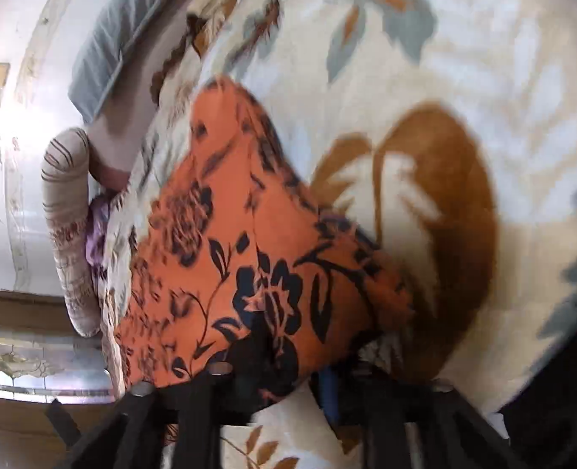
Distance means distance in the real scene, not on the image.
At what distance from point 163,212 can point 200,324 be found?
14.4cm

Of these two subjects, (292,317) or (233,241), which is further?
(233,241)

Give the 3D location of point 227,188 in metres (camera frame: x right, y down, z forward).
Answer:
(-0.038, -0.029, 0.161)

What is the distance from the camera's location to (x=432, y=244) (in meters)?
0.078

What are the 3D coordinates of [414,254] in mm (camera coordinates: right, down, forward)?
(43, 6, 83)

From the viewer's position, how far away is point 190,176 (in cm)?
20.9

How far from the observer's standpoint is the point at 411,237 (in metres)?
0.084

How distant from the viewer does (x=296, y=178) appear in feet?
0.407

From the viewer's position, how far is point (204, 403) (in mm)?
59

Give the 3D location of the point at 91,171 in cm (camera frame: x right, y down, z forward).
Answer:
(-57.6, -19.5, 59.3)

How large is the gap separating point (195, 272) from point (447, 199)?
158 millimetres

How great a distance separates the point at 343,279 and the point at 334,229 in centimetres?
2.1

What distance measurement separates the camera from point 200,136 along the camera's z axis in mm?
202

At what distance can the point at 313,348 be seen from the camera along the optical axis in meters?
0.078

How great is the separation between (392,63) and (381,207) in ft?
0.238

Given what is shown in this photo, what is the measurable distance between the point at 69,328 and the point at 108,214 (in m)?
0.843

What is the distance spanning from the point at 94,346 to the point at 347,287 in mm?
1460

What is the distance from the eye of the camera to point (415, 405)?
58 millimetres

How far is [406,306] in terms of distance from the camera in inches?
3.01

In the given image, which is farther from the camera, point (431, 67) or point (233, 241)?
point (233, 241)

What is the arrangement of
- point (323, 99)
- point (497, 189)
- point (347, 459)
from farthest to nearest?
point (323, 99), point (347, 459), point (497, 189)

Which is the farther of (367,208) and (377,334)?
(367,208)

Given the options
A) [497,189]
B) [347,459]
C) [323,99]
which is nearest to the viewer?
[497,189]
